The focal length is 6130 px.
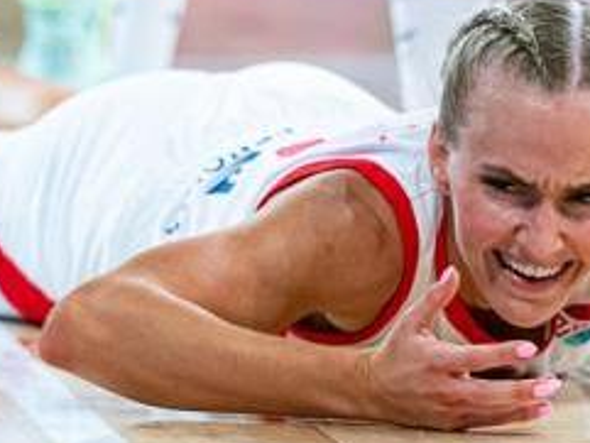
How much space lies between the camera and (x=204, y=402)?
7070 millimetres

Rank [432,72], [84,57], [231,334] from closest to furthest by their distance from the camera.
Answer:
[231,334] < [432,72] < [84,57]

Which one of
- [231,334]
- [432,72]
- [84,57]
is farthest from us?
[84,57]

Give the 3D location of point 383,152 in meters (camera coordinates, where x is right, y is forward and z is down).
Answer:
(0.10, 7.17, -0.08)

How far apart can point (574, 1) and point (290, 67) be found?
1640 millimetres

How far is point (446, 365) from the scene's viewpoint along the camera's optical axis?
6.70 m

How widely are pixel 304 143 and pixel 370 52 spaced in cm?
679

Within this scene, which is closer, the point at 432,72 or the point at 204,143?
the point at 204,143

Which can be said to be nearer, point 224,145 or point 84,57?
point 224,145

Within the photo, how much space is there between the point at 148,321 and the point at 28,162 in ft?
4.76

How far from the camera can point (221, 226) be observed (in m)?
7.40

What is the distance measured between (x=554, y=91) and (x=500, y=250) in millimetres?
226

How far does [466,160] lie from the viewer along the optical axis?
6737 mm

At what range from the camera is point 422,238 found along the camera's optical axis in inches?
276

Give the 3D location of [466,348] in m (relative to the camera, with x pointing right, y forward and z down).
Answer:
(0.19, 6.68, 0.14)

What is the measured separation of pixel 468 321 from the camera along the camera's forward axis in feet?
23.2

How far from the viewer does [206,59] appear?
13740 millimetres

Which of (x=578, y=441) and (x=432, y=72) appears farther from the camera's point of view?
(x=432, y=72)

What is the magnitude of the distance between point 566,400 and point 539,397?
2.78ft

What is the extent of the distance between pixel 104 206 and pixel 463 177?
1356 mm

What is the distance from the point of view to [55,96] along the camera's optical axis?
9.33 metres

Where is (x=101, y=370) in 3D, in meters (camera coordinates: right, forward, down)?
(-0.22, 7.09, 0.17)

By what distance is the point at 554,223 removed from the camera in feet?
21.8
